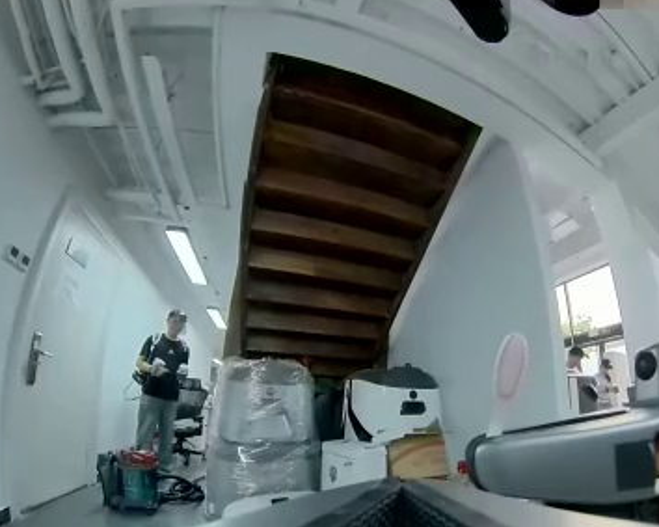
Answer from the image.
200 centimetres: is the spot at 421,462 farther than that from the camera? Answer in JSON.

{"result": false}

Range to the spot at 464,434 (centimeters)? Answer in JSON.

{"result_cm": 129}

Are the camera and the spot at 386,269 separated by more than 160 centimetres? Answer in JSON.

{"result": true}

